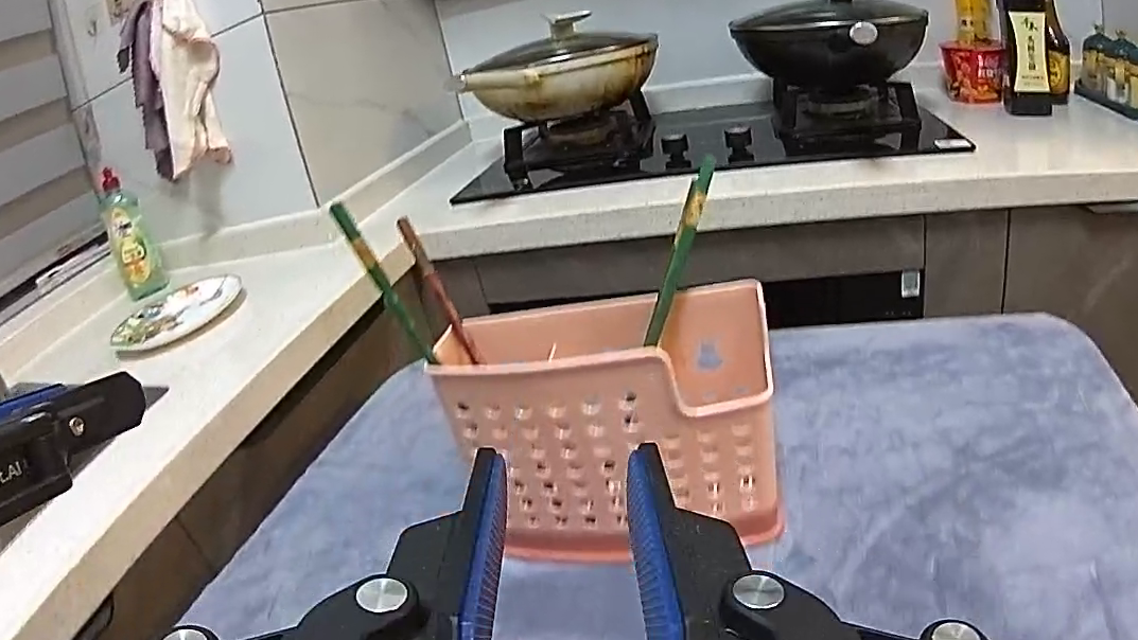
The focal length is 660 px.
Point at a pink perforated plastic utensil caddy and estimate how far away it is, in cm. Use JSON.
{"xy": [569, 391], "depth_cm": 33.6}
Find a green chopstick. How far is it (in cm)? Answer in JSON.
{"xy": [704, 176], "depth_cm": 34.6}
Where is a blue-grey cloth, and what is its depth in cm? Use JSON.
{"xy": [969, 467], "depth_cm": 36.4}
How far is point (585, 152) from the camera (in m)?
1.022
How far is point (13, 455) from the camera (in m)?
0.107
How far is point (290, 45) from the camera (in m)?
0.843
